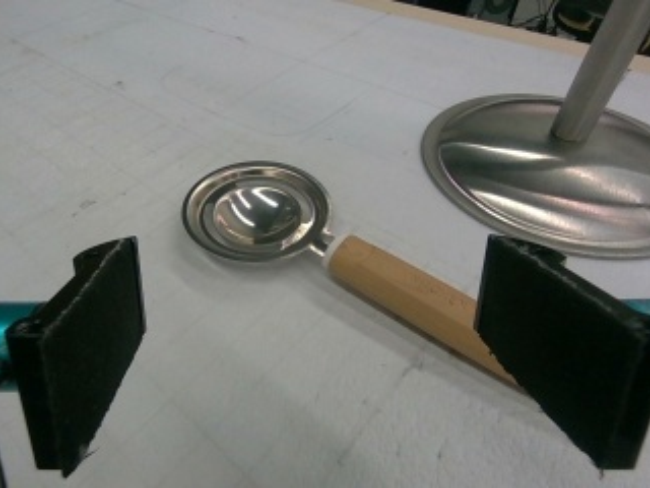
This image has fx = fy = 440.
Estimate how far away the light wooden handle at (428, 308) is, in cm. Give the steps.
Physical size: about 2.0 cm
Edges: (418, 327), (444, 283)
Size in the image = sqrt((444 - 418)^2 + (327 - 283)^2) = 51 px
Depth = focal length * physical size / size in the image = 440 * 2.0 / 51 = 17.3 cm
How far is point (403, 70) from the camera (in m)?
0.336
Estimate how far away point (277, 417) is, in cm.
15.7
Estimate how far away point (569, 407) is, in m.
0.075
